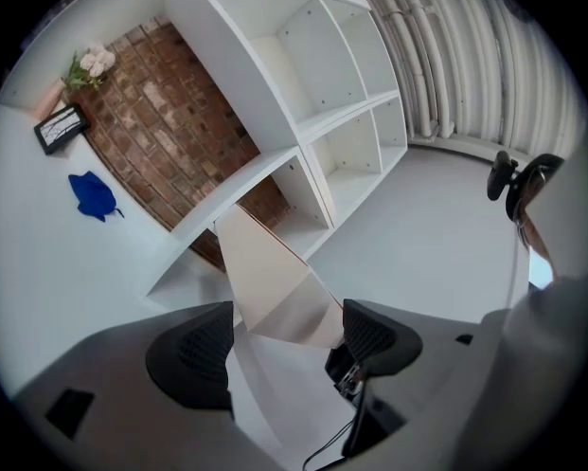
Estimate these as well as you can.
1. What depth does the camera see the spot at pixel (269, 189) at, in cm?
~60.0 centimetres
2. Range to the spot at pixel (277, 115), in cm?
~24.4 centimetres
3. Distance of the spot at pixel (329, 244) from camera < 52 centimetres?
no
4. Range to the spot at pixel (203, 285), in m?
~0.458 metres
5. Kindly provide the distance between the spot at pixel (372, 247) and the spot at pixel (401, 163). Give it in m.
~0.911 metres
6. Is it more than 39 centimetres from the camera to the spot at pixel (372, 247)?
yes
